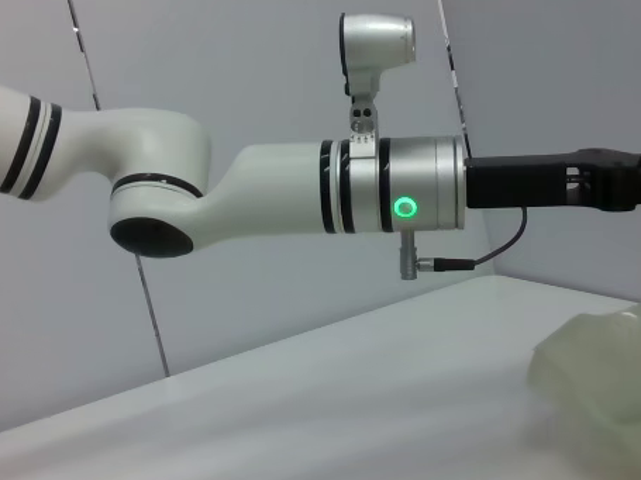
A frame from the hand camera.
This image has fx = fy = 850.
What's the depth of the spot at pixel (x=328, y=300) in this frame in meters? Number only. 0.959
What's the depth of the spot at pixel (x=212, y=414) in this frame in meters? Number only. 0.750
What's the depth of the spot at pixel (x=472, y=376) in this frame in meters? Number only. 0.700
